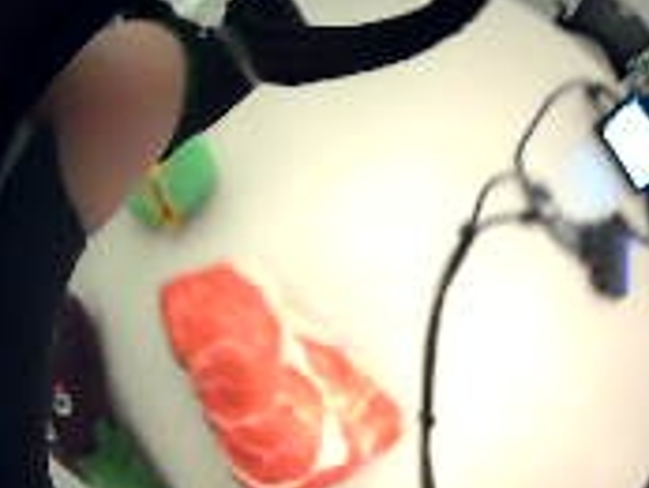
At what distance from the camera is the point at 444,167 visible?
0.885ft

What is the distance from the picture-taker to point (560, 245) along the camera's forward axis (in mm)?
241

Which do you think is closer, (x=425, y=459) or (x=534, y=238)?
(x=425, y=459)

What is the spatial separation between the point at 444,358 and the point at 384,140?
20.1 centimetres

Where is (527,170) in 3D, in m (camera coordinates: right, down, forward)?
(0.201, -0.089, 0.273)

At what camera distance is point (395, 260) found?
23.4 centimetres

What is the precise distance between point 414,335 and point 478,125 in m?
0.236

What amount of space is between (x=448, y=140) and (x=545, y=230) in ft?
0.441

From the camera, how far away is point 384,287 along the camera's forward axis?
0.226 metres

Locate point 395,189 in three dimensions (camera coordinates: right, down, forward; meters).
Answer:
(0.058, -0.047, 0.259)

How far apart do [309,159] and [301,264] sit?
0.094 metres

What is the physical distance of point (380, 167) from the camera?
0.268 meters

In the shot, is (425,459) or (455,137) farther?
(455,137)

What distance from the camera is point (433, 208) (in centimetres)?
25.4

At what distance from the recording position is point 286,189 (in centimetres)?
25.4

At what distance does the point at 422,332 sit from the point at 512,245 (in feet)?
0.399

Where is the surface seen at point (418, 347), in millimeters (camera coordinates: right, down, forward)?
(67, 76, 210)

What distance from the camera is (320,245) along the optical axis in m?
0.237

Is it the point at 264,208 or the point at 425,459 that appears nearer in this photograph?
the point at 425,459

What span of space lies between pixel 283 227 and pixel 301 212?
1.9 centimetres

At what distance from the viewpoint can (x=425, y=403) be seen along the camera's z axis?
0.610ft
